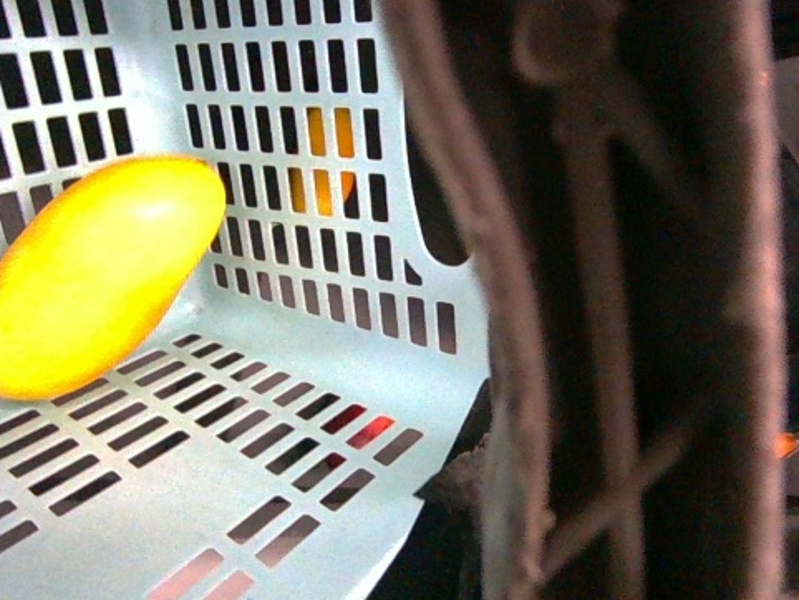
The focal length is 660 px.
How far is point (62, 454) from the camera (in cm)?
25.4
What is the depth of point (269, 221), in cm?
31.0
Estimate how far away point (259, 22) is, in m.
0.279
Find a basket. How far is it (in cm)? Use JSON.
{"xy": [304, 458], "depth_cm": 25.9}
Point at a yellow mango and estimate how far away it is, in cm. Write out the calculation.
Location: (90, 279)
Endpoints: (33, 220), (154, 329)
Size in the image = sqrt((154 - 33)^2 + (329 - 220)^2) = 163 px
Actual size: about 6.7 cm
Distance = focal length * actual size / size in the image = 660 * 6.7 / 163 = 27.1 cm
